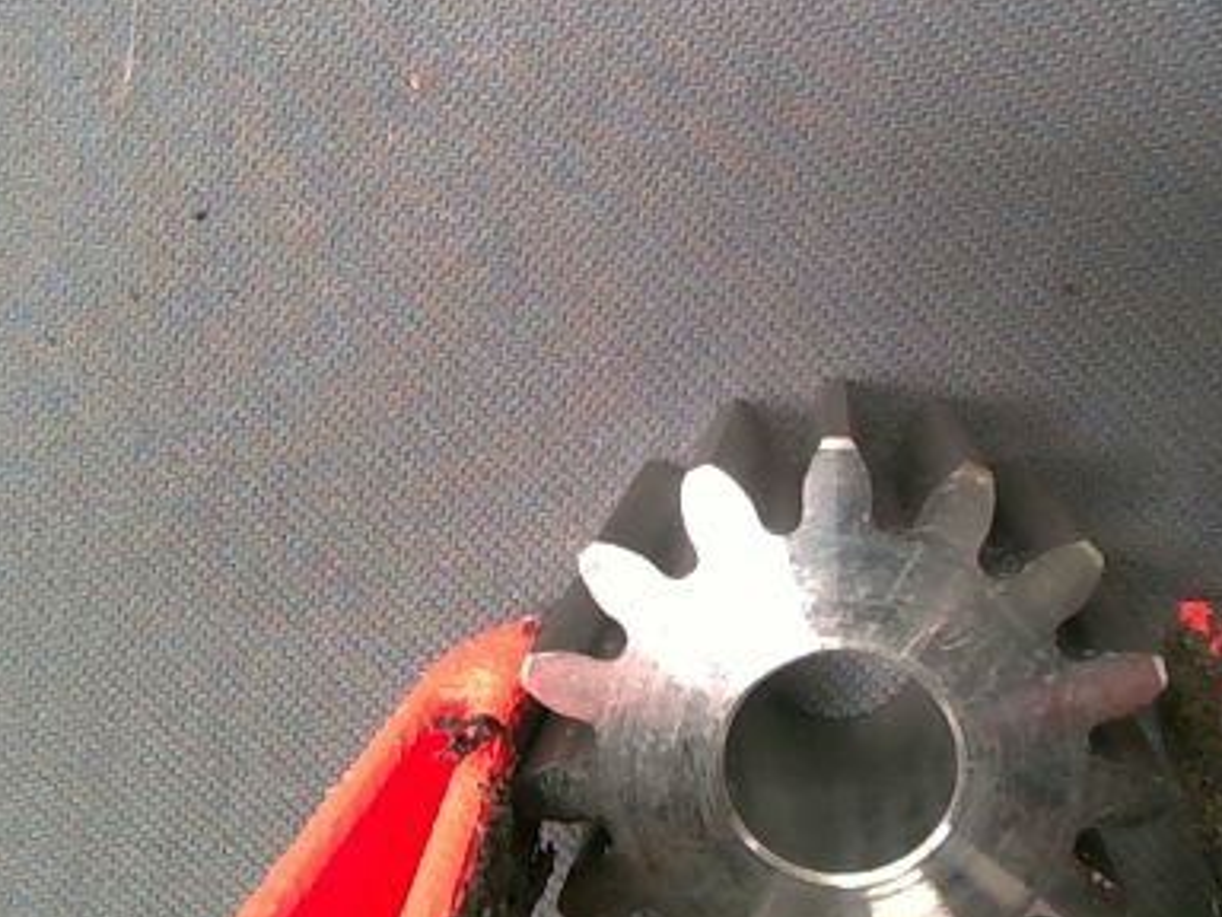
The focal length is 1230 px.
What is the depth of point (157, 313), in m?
0.105
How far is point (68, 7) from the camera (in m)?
0.102
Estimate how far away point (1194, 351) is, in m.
0.099
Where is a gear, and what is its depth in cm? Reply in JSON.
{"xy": [860, 845], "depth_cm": 8.0}
